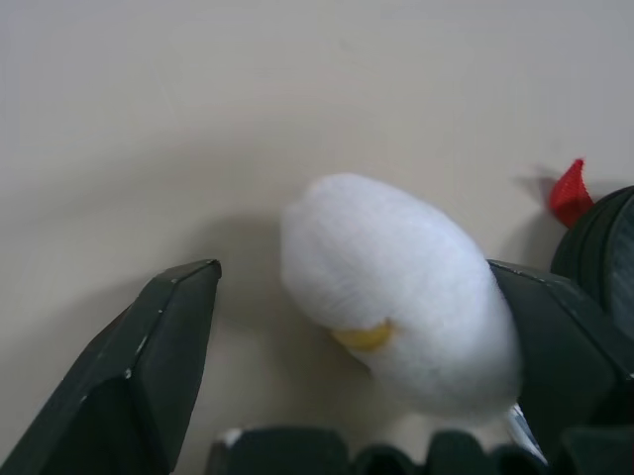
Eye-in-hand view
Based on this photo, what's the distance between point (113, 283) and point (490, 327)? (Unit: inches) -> 3.5 in
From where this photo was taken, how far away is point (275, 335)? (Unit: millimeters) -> 98 mm
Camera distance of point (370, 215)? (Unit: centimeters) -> 8.7 cm
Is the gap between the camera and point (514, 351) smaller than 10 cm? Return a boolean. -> True
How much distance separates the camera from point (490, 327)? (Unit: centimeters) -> 7.9 cm
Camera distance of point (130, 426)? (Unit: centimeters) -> 6.1 cm
